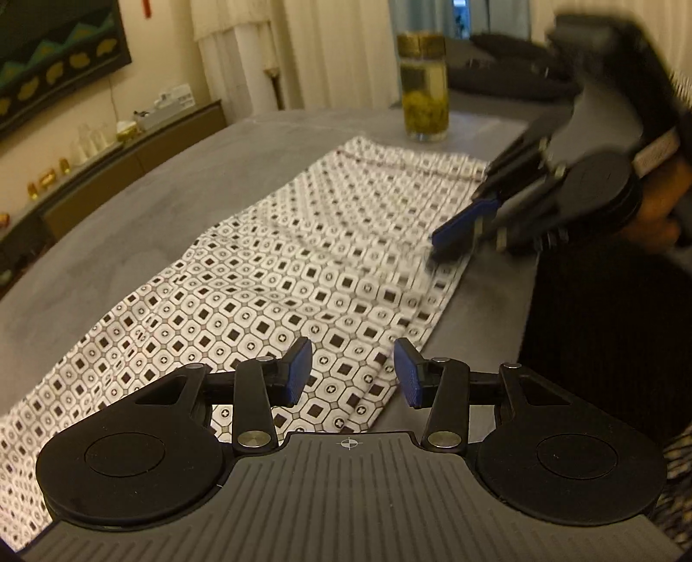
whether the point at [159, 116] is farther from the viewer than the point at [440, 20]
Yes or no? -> yes
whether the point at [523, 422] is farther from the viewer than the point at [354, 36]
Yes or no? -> no
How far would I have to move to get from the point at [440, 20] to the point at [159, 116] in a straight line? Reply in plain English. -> The vector from the point at [440, 20] to the point at [159, 116] has a length of 1.74 m.
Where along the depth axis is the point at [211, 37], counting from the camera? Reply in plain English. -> The depth of the point at [211, 37] is 1.43 m.
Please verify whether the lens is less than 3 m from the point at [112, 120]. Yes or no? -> yes
